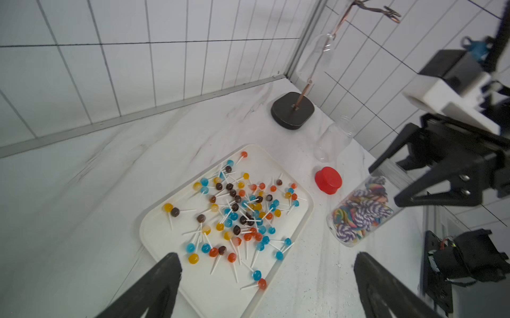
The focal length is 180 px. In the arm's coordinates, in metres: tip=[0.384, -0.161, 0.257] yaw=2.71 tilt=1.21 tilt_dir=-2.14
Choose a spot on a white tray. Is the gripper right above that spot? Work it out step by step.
White tray: pixel (211, 293)
Where the gripper would land: (208, 301)
Gap right in the image ≈ 0.003 m
Gap up in the image ≈ 0.010 m
Image right, in the arm's axes = (cos(yaw), sin(yaw)) = (cos(2.71), sin(2.71)) = (-0.908, 0.418)
Image up, in the arm's axes = (-sin(yaw), cos(yaw)) = (-0.418, -0.908)
Move = gap right × image right + gap up × image up = 0.003 × (-0.908, 0.418) + 0.010 × (-0.418, -0.908) = (-0.007, -0.008) m
New position = tip + move = (0.384, -0.161) + (-0.007, -0.008) = (0.377, -0.169) m
Length of the move = √((-0.007)² + (-0.008)²) = 0.011 m
Lined up (within 0.02 m)? 0.011 < 0.02, so yes
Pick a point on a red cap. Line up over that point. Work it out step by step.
Red cap: pixel (328, 179)
Where the gripper would land: (208, 301)
Gap right in the image ≈ 0.255 m
Gap up in the image ≈ 0.246 m
Image right, in the arm's axes = (cos(yaw), sin(yaw)) = (cos(2.71), sin(2.71)) = (-0.908, 0.418)
Image up, in the arm's axes = (-sin(yaw), cos(yaw)) = (-0.418, -0.908)
Move = gap right × image right + gap up × image up = 0.255 × (-0.908, 0.418) + 0.246 × (-0.418, -0.908) = (-0.334, -0.117) m
New position = tip + move = (0.384, -0.161) + (-0.334, -0.117) = (0.050, -0.278) m
Length of the move = √((-0.334)² + (-0.117)²) = 0.354 m
Lined up to begin with (within 0.02 m)? 0.354 ≥ 0.02, so no
